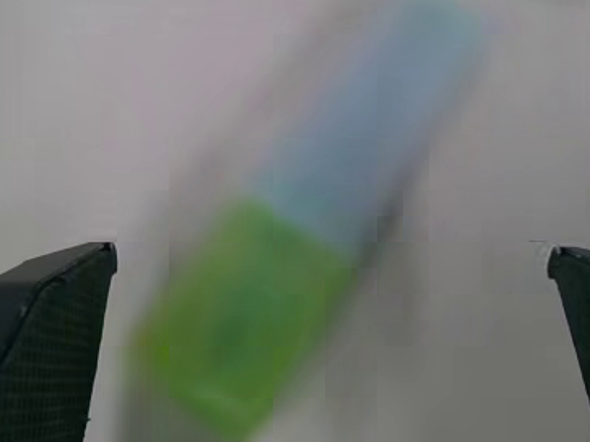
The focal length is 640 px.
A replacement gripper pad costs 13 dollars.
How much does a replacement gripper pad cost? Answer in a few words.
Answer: 13 dollars
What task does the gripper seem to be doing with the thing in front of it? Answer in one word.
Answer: Grasping
Find the distance between the spot at 306,218 and the spot at pixel 454,99. [centimetres] Just the number.
Answer: 5.4
Looking at this photo, what's the depth of the spot at 306,218, in centimetres? Just the number.
Answer: 13.7
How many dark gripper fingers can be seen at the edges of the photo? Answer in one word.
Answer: Two
Compute the depth of the spot at pixel 361,273 in camera coordinates. [centimetres] Just the number.
Answer: 13.3
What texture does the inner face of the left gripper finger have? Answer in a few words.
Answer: A fine grid texture
At what distance from the camera does the spot at pixel 200,137 appear, in centimetres? Just the number.
Answer: 14.4
